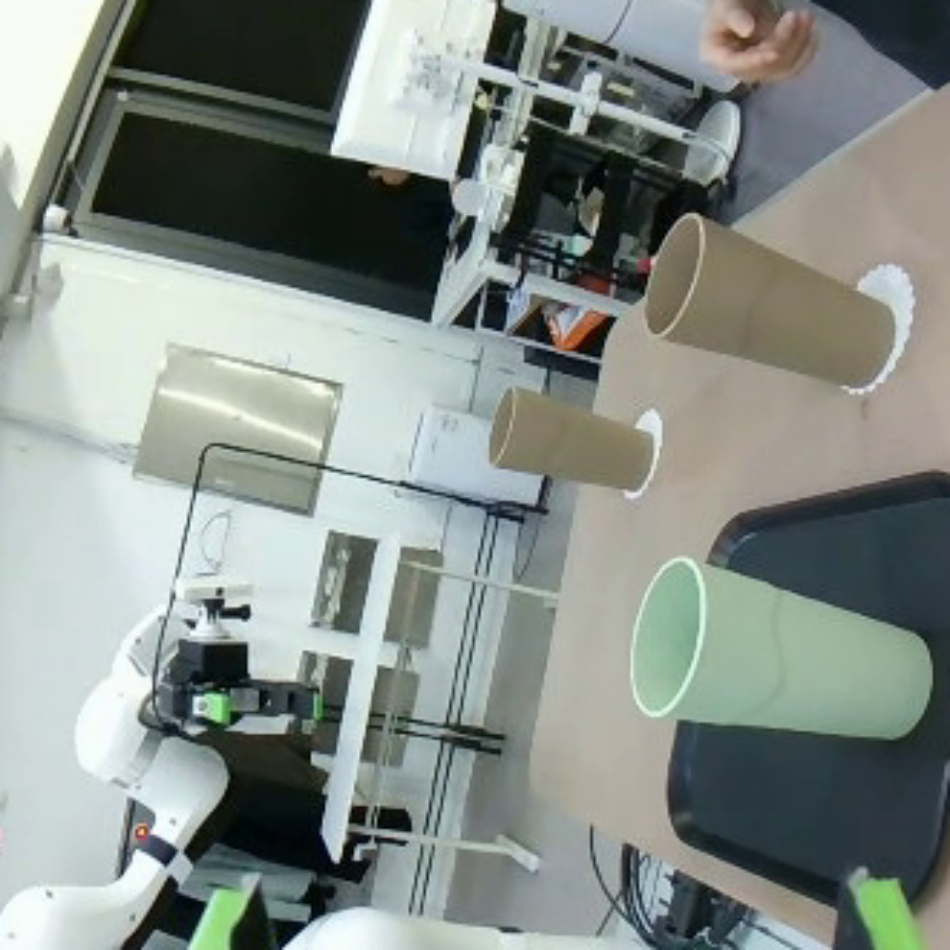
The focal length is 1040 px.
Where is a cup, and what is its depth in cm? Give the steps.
Pixel: (732, 652)
Endpoints: (774, 726), (790, 594)
Span in pixels = sqrt((790 - 774)^2 + (726 - 594)^2) = 133 px
Real span: about 7.0 cm
Distance from the camera = focal length * real span / span in pixels = 1040 * 7.0 / 133 = 54.7 cm
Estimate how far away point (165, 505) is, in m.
4.258
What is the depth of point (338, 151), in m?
3.107
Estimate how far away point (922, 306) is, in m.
0.634
